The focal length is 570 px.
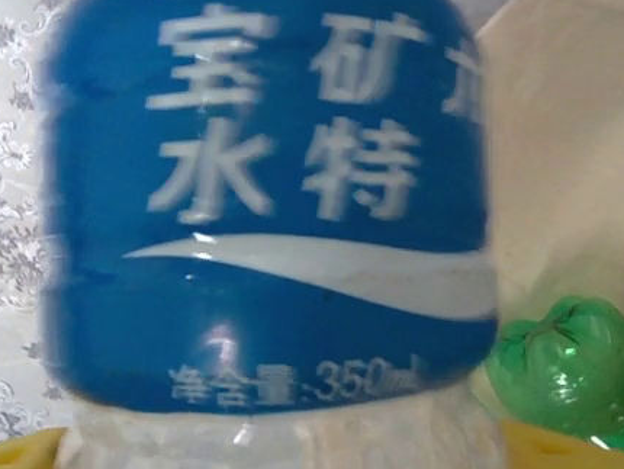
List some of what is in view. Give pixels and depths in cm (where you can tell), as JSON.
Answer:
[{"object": "green bottle", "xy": [575, 376], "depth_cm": 23.9}, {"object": "water bottle", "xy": [270, 254]}]

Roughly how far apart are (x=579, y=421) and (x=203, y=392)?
0.698ft

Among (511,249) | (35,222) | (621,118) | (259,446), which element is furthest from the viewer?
(35,222)

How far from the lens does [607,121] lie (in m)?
0.23

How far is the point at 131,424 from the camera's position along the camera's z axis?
0.07 metres

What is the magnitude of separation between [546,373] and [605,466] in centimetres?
18.4

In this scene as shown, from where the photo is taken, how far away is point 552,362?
0.25 metres

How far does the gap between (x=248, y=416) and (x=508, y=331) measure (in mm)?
224

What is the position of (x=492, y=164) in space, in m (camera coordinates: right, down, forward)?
(0.076, -0.029, 0.244)

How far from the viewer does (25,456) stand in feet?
0.25

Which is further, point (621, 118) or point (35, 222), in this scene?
point (35, 222)

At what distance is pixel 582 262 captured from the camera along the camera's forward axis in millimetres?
279

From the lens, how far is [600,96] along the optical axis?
0.22 m

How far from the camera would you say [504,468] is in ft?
0.27

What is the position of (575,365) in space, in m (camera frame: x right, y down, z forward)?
(0.109, 0.054, 0.241)

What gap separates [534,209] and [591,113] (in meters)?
0.05

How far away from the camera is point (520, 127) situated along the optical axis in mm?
233

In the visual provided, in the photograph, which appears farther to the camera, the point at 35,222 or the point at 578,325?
the point at 35,222
